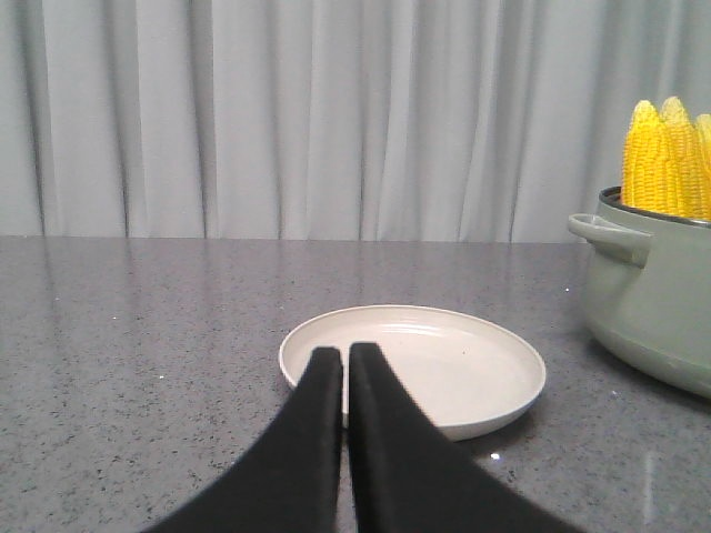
**Question:** distance from camera to the spot at pixel (657, 185)?
**Answer:** The camera is separated from the spot at pixel (657, 185) by 46.4 centimetres.

**Question:** distance from camera to the cream plate at (444, 366)?
**Answer:** The camera is separated from the cream plate at (444, 366) by 43.4 centimetres.

**Question:** distance from camera to the spot at pixel (491, 179)?
**Answer:** The camera is separated from the spot at pixel (491, 179) by 84.9 centimetres.

**Question:** distance from camera to the spot at pixel (126, 172)?
**Answer:** The camera is separated from the spot at pixel (126, 172) by 86.2 centimetres.

**Question:** distance from camera to the spot at pixel (570, 342)?
**Answer:** The camera is separated from the spot at pixel (570, 342) by 50.3 centimetres.

**Question:** distance from camera to the spot at pixel (31, 150)?
**Answer:** The camera is separated from the spot at pixel (31, 150) by 84.6 centimetres.

